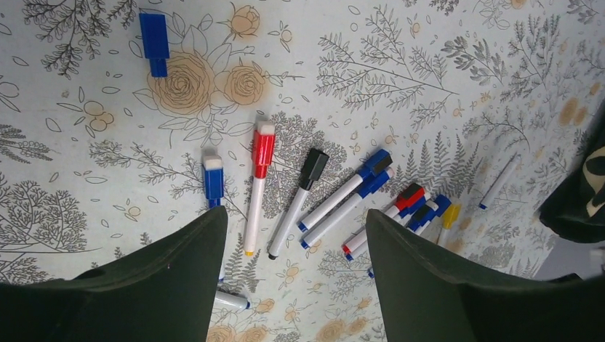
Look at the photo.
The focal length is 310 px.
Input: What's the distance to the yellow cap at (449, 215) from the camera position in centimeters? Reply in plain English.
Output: 37.5 centimetres.
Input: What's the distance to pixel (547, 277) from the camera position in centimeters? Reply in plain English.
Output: 63.8 centimetres.
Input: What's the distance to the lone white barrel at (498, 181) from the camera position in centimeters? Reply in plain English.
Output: 40.7 centimetres.
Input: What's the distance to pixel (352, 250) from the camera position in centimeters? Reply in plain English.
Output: 31.8 centimetres.
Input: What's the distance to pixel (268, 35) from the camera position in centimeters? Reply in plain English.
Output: 20.7 centimetres.
